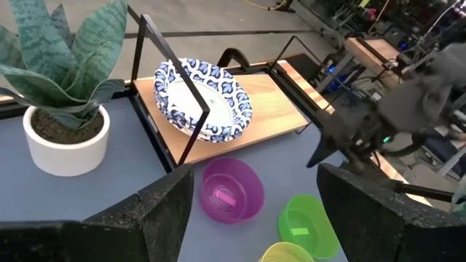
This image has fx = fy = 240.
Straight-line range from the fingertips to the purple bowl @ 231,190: 352 millimetres.
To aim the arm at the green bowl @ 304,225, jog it 127 millimetres right and 277 millimetres down.
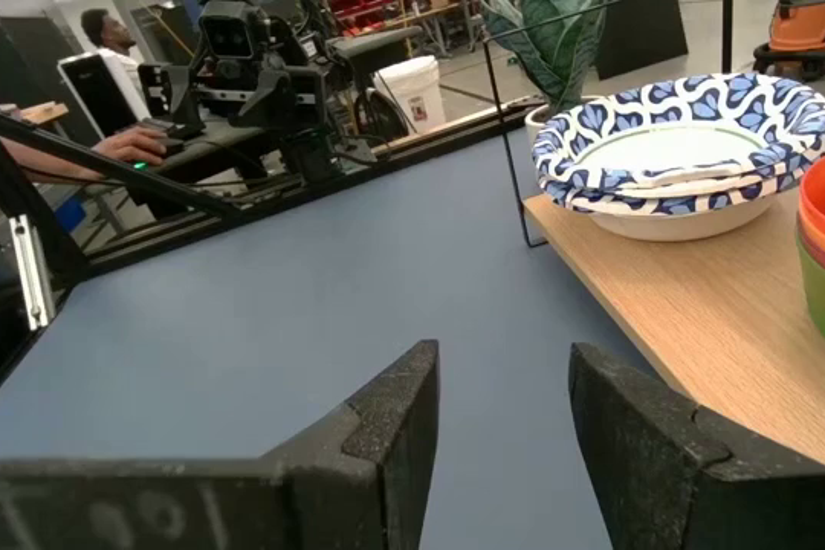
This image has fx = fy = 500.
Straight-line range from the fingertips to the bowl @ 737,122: 321 millimetres.
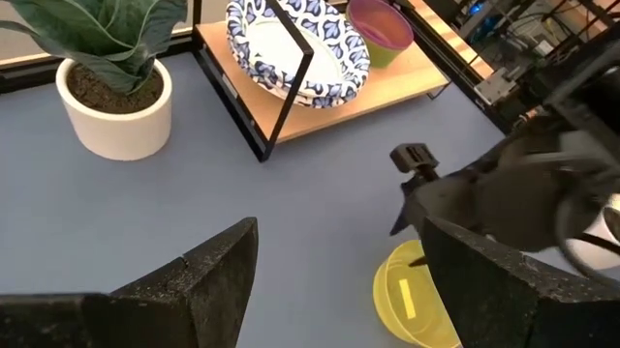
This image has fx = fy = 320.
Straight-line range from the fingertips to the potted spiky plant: 216 millimetres.
